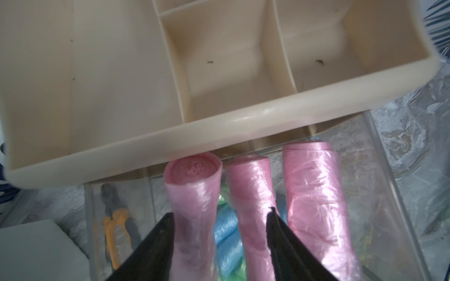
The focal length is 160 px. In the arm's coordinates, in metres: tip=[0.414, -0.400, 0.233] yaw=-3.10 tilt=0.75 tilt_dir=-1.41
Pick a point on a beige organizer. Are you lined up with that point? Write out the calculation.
Beige organizer: at (97, 85)
Spot straight below the gripper: (234, 193)
Error right in the image: about -0.083 m
Error up in the image: about 0.082 m
Image right, in the arm's axes = (cos(yaw), sin(yaw)) = (cos(-3.10), sin(-3.10)) = (-0.999, -0.042)
Image up, in the arm's axes = (-sin(yaw), cos(yaw)) = (0.042, -0.999)
Move = error right * image right + error up * image up = -0.083 * (-0.999, -0.042) + 0.082 * (0.042, -0.999) = (0.086, -0.078) m
Goal = tip + move = (0.414, -0.400) + (0.086, -0.078) = (0.500, -0.478) m
Length of the move = sqrt(0.086^2 + (-0.078)^2) = 0.116 m
Lined up (within 0.02 m)? 0.116 >= 0.02, so no
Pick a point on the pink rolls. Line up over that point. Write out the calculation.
Pink rolls: at (192, 207)
Spot straight below the gripper: (234, 193)
Error right in the image: about -0.015 m
Error up in the image: about 0.010 m, ignoring height (the point only appears below the landing spot because of the viewpoint)
Image right, in the arm's axes = (cos(yaw), sin(yaw)) = (cos(-3.10), sin(-3.10)) = (-0.999, -0.042)
Image up, in the arm's axes = (-sin(yaw), cos(yaw)) = (0.042, -0.999)
Move = error right * image right + error up * image up = -0.015 * (-0.999, -0.042) + 0.010 * (0.042, -0.999) = (0.015, -0.009) m
Goal = tip + move = (0.414, -0.400) + (0.015, -0.009) = (0.429, -0.409) m
Length of the move = sqrt(0.015^2 + (-0.009)^2) = 0.017 m
Already lined up (within 0.02 m)? 0.017 < 0.02, so yes
